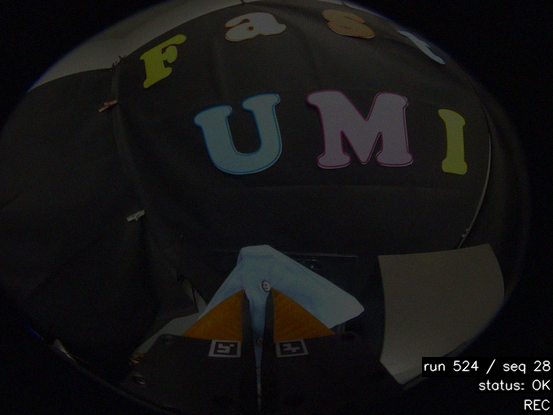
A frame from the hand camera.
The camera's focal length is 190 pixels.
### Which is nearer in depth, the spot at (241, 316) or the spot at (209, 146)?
the spot at (241, 316)

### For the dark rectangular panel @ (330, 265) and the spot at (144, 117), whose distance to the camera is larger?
the spot at (144, 117)

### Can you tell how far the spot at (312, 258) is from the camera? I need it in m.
approximately 0.407 m

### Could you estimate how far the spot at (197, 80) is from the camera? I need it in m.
approximately 0.508 m

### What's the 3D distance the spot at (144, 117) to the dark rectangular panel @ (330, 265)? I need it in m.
approximately 0.948 m

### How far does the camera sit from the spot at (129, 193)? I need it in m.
approximately 0.706 m

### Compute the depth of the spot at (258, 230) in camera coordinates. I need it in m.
approximately 0.801 m

